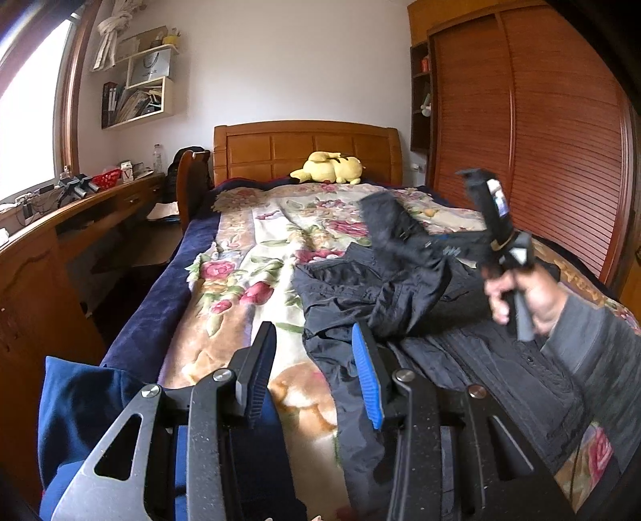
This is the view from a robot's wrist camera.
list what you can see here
A bed with a floral cover, a yellow plush toy, dark clothing, a desk, wall shelves, a wardrobe, a window, and a hand holding a black gripper device.
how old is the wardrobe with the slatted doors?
can't tell from the photo
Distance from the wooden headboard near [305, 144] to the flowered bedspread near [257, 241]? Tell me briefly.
Roughly 1.09 m in a straight line.
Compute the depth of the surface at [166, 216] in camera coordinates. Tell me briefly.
About 1.15 m.
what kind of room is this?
a bedroom
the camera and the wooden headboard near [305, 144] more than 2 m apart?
No.
